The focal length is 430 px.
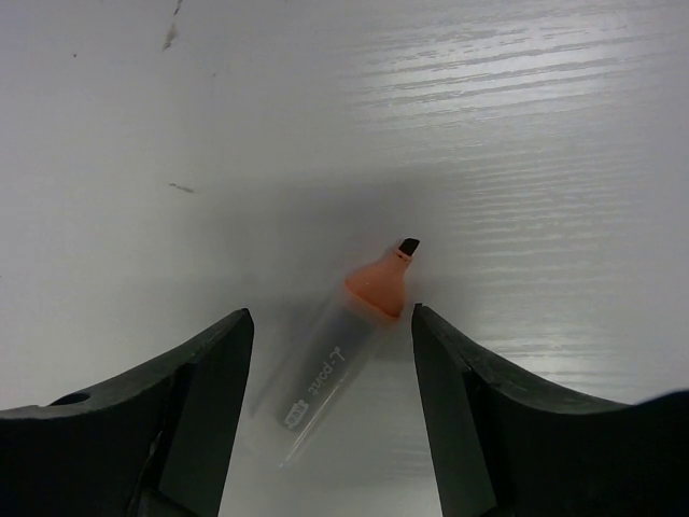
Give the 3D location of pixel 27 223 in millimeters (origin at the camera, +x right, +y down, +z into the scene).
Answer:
(-129, -15, 169)

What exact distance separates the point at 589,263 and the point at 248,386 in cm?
13.6

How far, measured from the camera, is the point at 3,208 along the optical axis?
169mm

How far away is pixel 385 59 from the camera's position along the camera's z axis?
13.8cm

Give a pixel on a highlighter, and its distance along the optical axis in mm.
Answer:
(345, 355), 151 mm

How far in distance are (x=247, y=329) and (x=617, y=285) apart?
0.416ft

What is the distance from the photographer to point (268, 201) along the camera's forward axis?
15.4 centimetres

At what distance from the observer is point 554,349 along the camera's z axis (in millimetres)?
153

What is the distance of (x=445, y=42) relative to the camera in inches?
5.30

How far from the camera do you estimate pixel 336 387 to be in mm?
155

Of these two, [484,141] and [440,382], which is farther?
[484,141]

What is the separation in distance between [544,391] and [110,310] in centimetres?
16.5

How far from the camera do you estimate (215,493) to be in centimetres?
10.7

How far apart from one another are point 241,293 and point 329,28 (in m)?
0.098

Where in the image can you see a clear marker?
[328,377]

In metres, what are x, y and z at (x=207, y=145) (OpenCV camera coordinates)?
(-0.050, -0.042, 0.152)

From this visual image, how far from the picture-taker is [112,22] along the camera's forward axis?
14.7 cm

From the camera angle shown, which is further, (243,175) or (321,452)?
(321,452)

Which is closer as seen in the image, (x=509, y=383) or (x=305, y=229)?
(x=509, y=383)
